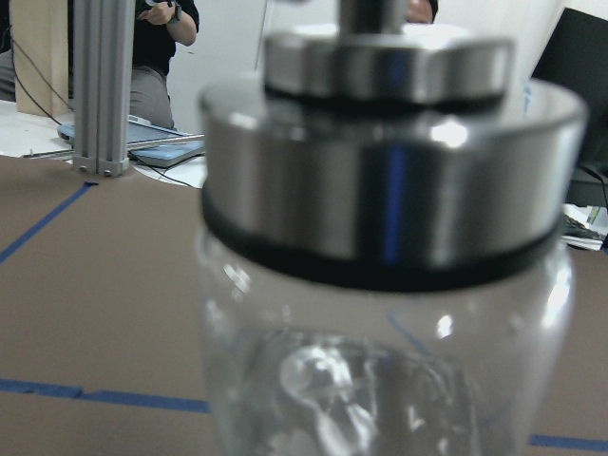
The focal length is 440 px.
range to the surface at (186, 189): 63.5 cm
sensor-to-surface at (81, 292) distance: 38.0 cm
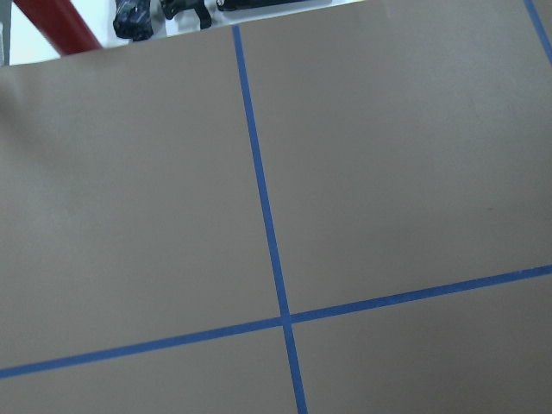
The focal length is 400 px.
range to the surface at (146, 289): 45.8 cm
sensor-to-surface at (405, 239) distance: 45.9 cm
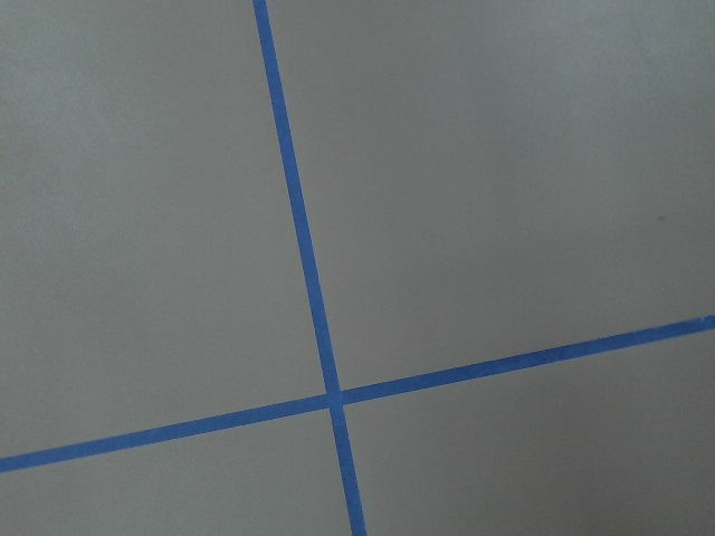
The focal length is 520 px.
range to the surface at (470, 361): 36.6 cm
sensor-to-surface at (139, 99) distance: 39.2 cm
